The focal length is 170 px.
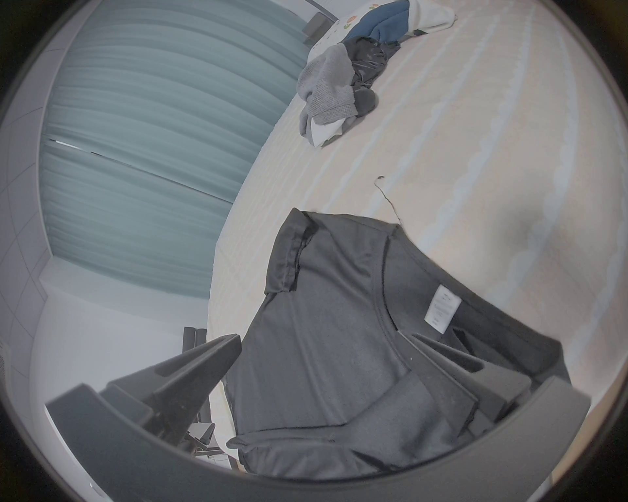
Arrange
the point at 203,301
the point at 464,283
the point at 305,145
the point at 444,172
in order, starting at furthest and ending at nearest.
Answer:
the point at 203,301 → the point at 305,145 → the point at 444,172 → the point at 464,283

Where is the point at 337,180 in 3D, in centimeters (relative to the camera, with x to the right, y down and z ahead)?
(3.8, -11.4, 26.1)

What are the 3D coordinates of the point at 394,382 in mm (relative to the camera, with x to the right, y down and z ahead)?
(68, 110, 112)

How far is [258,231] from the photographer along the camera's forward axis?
49.5cm

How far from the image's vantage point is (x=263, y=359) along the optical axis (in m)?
0.277

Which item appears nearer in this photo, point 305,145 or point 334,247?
point 334,247

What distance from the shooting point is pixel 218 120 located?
99.9 centimetres

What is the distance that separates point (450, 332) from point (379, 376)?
0.242 feet

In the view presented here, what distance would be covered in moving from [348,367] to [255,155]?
1.554 m

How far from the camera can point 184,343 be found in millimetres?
1675

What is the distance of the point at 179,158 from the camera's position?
1059mm

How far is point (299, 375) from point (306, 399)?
1.33 inches

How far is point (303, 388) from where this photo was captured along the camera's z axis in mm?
183

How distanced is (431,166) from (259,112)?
1467 mm

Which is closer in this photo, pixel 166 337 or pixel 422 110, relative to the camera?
pixel 422 110

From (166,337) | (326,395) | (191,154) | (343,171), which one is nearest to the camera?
(326,395)

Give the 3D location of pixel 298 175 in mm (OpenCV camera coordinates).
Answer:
(-35, -180, 380)

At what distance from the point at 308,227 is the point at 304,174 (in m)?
0.175

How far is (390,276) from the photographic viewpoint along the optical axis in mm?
148

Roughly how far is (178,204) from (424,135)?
1838mm

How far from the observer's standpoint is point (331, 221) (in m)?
0.216

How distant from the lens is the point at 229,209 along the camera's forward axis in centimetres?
150.0

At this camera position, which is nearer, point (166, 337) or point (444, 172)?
point (444, 172)
